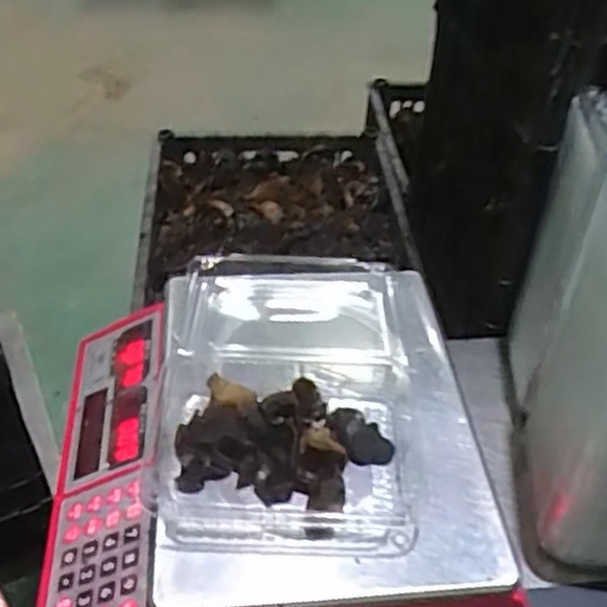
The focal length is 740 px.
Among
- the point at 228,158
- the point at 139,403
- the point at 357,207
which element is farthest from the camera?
the point at 228,158

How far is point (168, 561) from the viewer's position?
444mm

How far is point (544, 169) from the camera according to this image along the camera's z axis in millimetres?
674

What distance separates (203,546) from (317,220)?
2.391 ft

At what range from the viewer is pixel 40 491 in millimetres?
738

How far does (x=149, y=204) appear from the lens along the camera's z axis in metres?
1.08

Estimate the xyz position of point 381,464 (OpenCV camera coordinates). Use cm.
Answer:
(5.3, 10.8, 49.6)

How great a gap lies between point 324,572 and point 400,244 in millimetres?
652

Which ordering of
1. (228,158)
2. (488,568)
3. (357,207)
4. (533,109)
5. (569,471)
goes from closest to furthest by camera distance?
(488,568) < (569,471) < (533,109) < (357,207) < (228,158)

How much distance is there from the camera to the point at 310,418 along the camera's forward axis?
0.50m

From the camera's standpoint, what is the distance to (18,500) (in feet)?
2.38

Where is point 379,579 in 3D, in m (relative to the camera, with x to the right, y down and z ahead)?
(0.046, 0.165, 0.442)

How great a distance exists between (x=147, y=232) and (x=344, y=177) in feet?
1.22

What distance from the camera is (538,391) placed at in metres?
0.62

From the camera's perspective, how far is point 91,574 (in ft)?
1.62

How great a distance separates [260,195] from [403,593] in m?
0.80

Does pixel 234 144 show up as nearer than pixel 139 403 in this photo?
No

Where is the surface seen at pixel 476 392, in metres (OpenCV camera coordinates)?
(0.161, 0.082, 0.688)

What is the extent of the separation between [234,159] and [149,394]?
74.5 centimetres

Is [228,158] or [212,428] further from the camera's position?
[228,158]

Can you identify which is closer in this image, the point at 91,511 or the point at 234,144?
the point at 91,511

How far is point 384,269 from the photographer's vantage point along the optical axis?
2.068 feet

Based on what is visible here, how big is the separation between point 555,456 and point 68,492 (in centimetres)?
36.7
